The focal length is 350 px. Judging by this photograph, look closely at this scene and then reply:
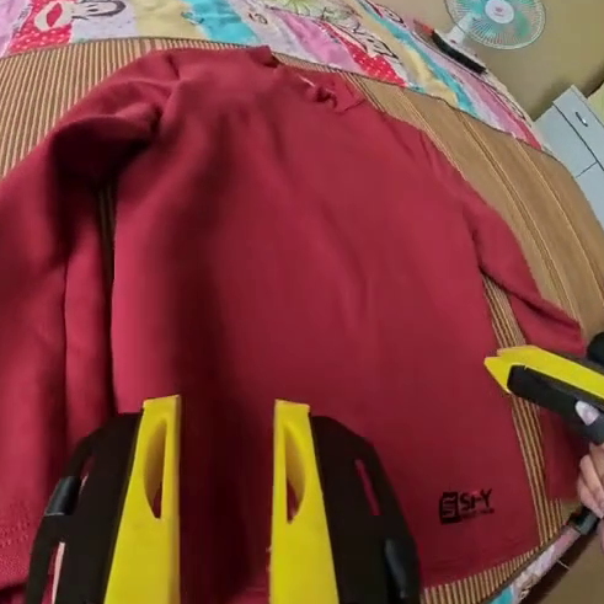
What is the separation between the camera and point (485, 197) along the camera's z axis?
582mm

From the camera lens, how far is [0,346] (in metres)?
0.150

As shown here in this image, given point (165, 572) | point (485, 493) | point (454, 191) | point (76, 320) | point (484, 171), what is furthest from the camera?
point (484, 171)

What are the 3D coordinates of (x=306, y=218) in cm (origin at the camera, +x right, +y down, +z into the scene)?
(0.6, -7.3, 31.1)

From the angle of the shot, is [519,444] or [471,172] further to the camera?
[471,172]

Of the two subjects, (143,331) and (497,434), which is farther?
(497,434)

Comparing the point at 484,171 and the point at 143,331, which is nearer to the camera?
the point at 143,331

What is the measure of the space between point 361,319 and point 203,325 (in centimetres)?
12.8

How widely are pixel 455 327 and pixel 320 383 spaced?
16.9cm

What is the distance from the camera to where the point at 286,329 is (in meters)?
0.244

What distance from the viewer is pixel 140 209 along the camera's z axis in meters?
0.229

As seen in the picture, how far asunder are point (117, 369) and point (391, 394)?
0.196 m

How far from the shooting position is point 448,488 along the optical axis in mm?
242

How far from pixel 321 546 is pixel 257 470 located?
0.431ft

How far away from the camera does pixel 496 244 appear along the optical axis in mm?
430

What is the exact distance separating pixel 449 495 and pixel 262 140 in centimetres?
35.7

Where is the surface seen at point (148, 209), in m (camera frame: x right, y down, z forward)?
(-0.102, -0.069, 0.229)

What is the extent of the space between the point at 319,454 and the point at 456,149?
697 mm

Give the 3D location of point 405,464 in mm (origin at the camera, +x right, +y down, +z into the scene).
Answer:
(82, 115, 237)

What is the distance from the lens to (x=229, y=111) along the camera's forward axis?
331 mm

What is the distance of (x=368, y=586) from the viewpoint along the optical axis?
2.21 inches

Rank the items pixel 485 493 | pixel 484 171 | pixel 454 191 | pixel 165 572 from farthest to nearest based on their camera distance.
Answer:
pixel 484 171
pixel 454 191
pixel 485 493
pixel 165 572

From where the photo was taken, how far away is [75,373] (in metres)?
0.166
